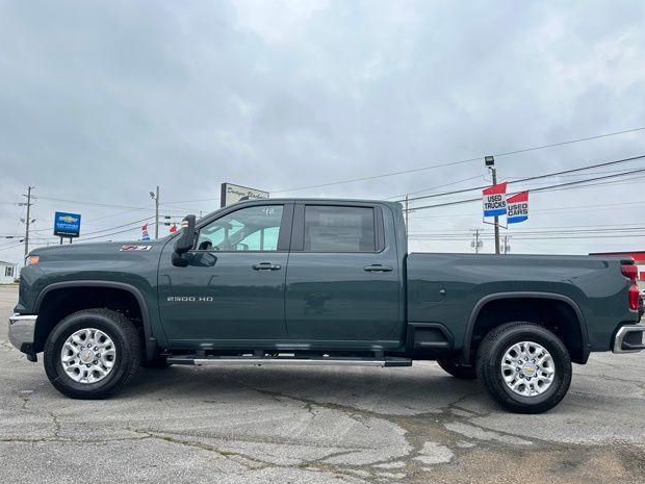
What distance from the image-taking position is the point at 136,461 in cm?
347

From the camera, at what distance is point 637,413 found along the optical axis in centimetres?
505

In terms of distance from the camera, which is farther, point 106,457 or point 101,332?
point 101,332

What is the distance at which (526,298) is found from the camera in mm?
5007

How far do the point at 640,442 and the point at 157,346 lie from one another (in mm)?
4278

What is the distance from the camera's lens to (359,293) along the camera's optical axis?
494cm

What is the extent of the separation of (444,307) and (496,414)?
1.11 m

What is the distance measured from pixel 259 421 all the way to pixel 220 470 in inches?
45.9

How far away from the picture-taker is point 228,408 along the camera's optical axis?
4.90 meters

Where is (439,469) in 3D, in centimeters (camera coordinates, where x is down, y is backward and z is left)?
(152, -346, -78)

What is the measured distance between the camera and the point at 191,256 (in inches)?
199

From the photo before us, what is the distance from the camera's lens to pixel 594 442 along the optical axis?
4115 mm

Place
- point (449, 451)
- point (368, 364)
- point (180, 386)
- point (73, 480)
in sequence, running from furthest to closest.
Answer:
point (180, 386), point (368, 364), point (449, 451), point (73, 480)

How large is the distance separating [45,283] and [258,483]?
3.17 metres

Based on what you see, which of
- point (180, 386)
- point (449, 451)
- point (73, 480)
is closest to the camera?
point (73, 480)

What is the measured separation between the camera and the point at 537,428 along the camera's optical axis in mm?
4482

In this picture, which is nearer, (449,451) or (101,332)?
(449,451)

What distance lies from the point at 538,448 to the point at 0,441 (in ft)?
13.1

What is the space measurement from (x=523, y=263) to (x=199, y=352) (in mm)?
3254

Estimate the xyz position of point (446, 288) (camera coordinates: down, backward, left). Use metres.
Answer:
(0.45, -4.96, -1.18)

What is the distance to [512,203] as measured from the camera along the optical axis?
25.3m

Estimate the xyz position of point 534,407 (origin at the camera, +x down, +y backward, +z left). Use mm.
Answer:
(1542, -4858, -1972)
